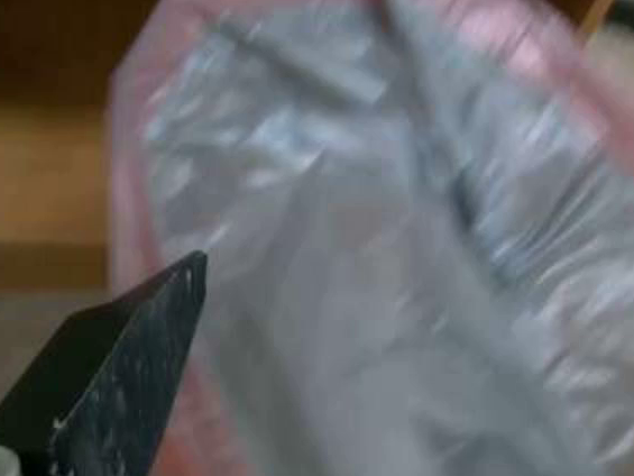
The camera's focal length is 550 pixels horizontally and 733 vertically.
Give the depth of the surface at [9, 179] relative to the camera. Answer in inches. 14.9 inches
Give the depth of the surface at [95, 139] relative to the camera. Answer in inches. 16.1 inches
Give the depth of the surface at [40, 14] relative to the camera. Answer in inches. 17.4 inches
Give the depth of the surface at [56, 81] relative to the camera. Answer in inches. 16.5 inches
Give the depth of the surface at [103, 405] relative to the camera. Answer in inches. 3.5 inches
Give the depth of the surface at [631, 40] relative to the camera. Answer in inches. 33.8 inches
